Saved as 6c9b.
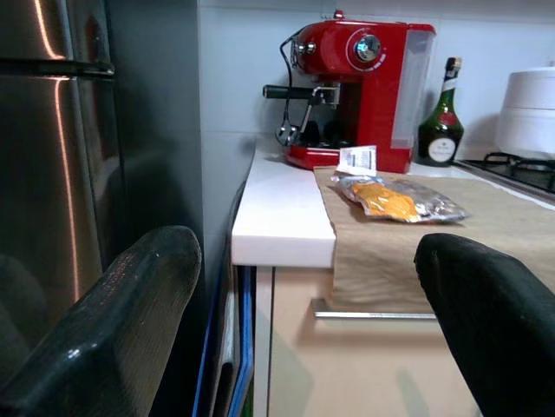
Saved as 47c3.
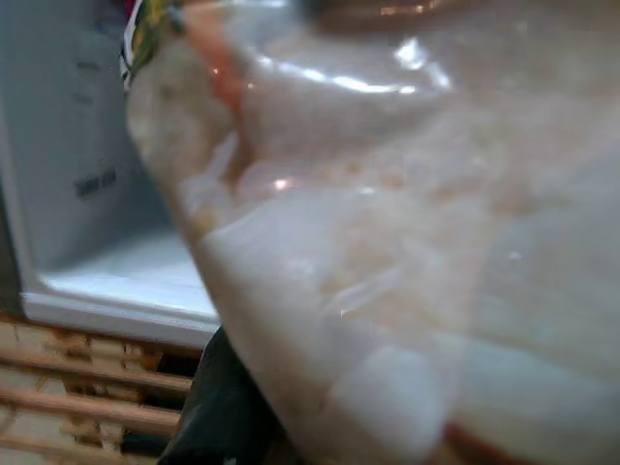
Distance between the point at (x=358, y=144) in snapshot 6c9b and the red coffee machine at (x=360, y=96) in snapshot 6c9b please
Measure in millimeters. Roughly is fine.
88 mm
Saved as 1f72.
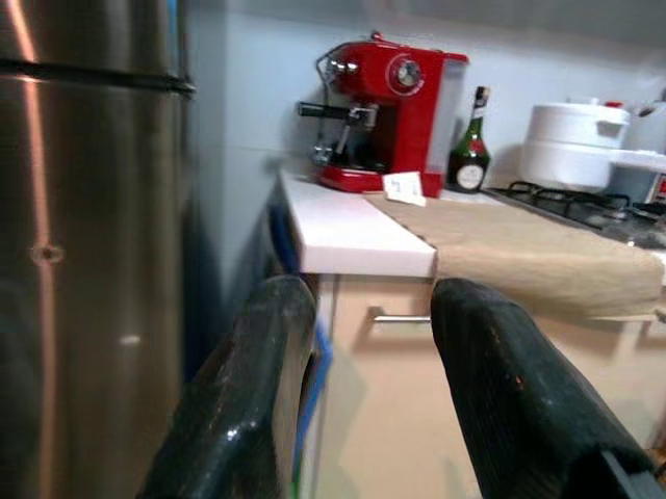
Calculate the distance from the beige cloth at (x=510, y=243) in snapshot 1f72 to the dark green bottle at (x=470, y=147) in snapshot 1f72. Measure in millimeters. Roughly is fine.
440 mm
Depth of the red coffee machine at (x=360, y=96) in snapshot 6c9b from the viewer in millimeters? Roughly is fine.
655 mm
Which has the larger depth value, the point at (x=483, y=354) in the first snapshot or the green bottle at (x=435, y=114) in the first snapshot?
the green bottle at (x=435, y=114) in the first snapshot
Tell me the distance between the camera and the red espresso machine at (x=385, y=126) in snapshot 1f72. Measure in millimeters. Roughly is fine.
840 mm
